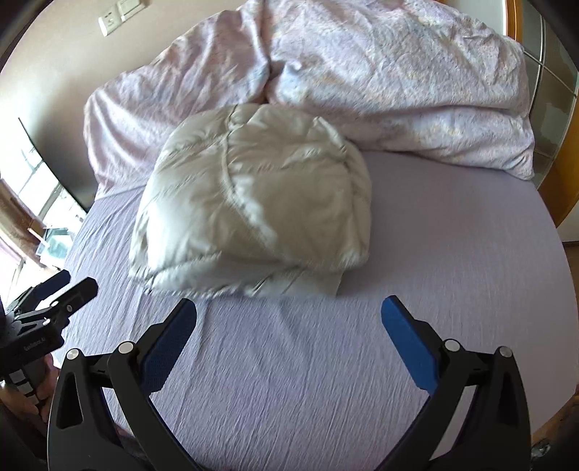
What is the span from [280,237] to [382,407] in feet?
0.616

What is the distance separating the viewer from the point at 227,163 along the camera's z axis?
0.202 metres

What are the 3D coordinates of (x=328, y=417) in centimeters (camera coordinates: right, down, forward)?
(3.6, 17.2, 15.5)

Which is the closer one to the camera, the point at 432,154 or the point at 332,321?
the point at 332,321

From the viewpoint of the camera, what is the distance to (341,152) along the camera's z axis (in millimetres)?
226

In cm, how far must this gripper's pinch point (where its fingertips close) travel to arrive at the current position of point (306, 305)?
10.7

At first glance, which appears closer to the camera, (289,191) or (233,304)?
(289,191)

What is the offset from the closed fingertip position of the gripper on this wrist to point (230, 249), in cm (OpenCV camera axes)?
(-4.7, -2.6, 3.8)

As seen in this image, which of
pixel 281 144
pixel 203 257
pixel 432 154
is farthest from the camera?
pixel 432 154

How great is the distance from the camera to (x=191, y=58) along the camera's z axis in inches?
11.25

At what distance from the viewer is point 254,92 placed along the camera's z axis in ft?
1.077

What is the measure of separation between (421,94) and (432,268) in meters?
0.264

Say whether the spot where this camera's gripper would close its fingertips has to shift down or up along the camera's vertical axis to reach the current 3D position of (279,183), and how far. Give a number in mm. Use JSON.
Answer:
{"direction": "up", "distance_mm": 78}

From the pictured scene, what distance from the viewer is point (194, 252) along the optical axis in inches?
6.86

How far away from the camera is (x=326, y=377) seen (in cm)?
18.0

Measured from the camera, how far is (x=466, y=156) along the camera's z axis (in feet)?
0.948

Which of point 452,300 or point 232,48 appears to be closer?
point 452,300

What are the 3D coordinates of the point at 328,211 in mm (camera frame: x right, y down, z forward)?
(32, -20, 177)

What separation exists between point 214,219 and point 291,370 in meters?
0.160

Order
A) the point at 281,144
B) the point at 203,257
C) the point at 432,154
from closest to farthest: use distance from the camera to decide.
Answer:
the point at 203,257
the point at 281,144
the point at 432,154

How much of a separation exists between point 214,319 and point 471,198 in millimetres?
416

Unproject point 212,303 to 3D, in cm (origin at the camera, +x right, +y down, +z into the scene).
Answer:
(-9.4, 8.2, 24.9)

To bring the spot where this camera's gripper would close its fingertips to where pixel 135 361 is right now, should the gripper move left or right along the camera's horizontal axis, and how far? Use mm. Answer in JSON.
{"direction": "left", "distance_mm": 57}

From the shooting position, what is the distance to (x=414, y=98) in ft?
0.847

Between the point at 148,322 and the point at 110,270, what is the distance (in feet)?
0.545

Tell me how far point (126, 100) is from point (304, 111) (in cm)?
39.3

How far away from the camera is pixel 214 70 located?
306 mm
